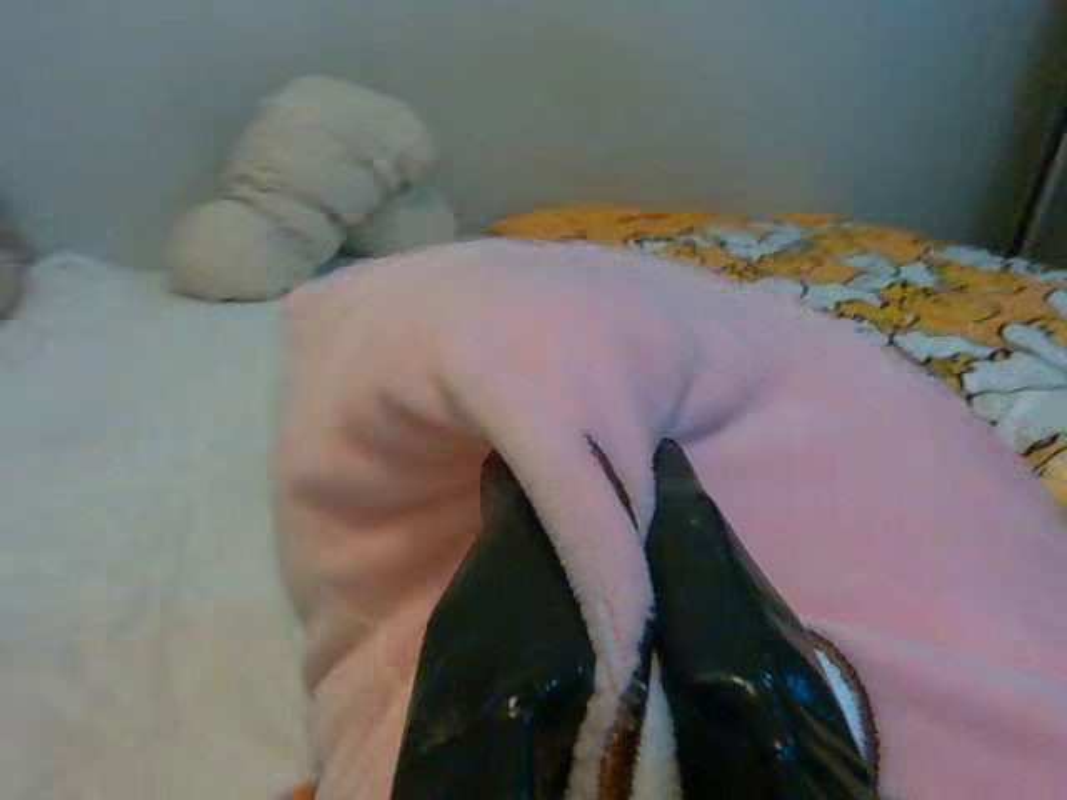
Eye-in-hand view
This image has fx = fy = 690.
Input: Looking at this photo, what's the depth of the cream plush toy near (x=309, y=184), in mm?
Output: 943 millimetres.
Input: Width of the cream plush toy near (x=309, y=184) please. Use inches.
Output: 9 inches.
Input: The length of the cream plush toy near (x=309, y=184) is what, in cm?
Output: 38 centimetres.
